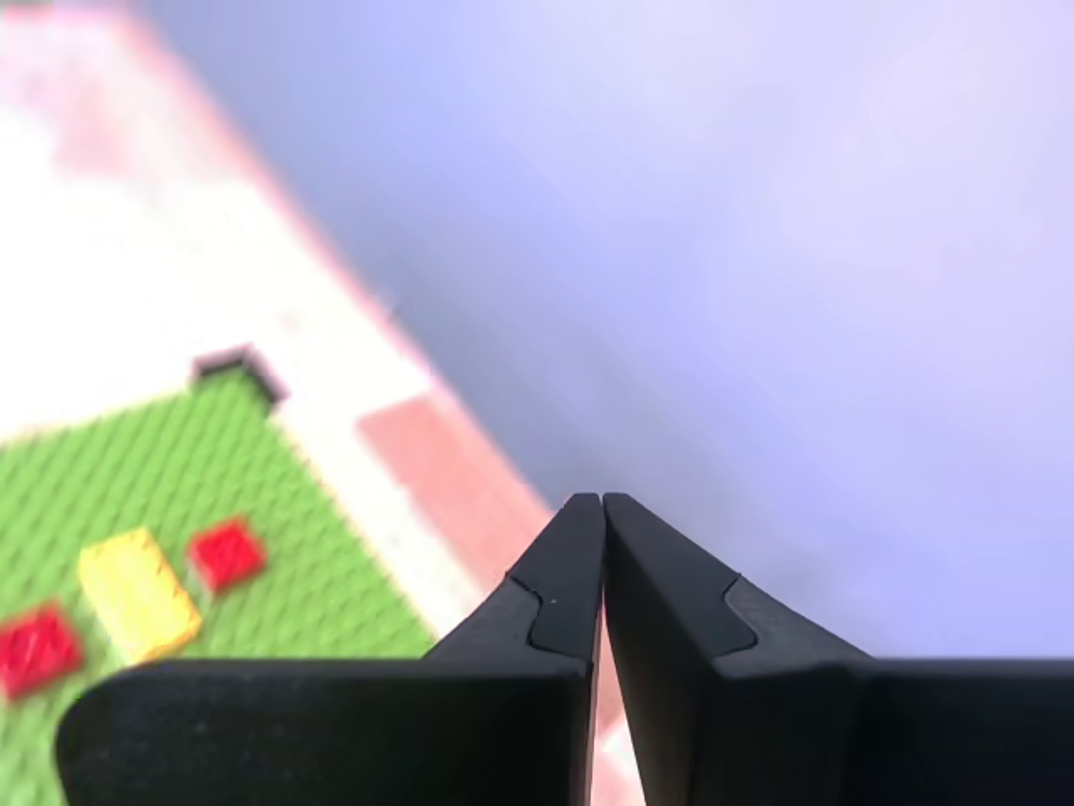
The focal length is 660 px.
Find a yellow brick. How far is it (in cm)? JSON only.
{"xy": [140, 591], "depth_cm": 34.8}
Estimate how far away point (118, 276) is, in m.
0.49
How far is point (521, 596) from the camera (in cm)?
6.9
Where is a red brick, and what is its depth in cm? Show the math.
Location: (34, 645)
Edges: (18, 618), (51, 684)
Apparent size = sqrt((51 - 18)^2 + (684 - 618)^2) = 74 px
Physical size ≈ 3.6 cm
Depth = focal length * physical size / apparent size = 660 * 3.6 / 74 = 32.1 cm
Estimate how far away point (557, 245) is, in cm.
106.7
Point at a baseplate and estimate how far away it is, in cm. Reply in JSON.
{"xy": [203, 472], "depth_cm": 42.4}
